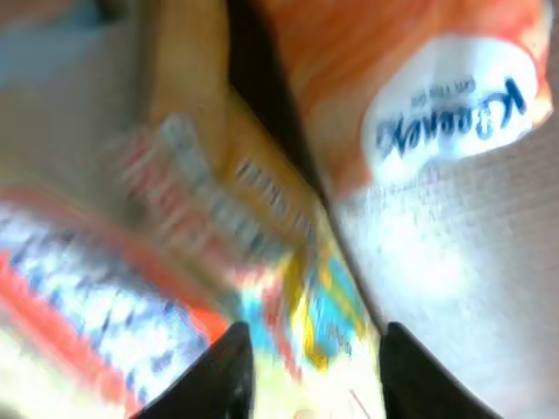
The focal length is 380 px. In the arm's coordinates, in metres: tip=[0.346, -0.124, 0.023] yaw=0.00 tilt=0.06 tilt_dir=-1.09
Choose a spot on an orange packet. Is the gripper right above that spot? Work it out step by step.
Orange packet: pixel (448, 111)
Going straight down, the gripper lands at: (307, 269)
Gap right in the picture: about 0.026 m
Gap up in the picture: about 0.057 m
Picture right, in the arm's axes = (cos(yaw), sin(yaw)) = (cos(0.00), sin(0.00)) = (1.000, 0.000)
Picture up, in the arm's axes = (-sin(yaw), cos(yaw)) = (0.000, 1.000)
Move = gap right * picture right + gap up * picture up = 0.026 * (1.000, 0.000) + 0.057 * (0.000, 1.000) = (0.026, 0.057) m
New position = tip + move = (0.346, -0.124) + (0.026, 0.057) = (0.372, -0.067) m
Distance to move = sqrt(0.026^2 + 0.057^2) = 0.063 m
Lined up (within 0.02 m)? 0.063 >= 0.02, so no
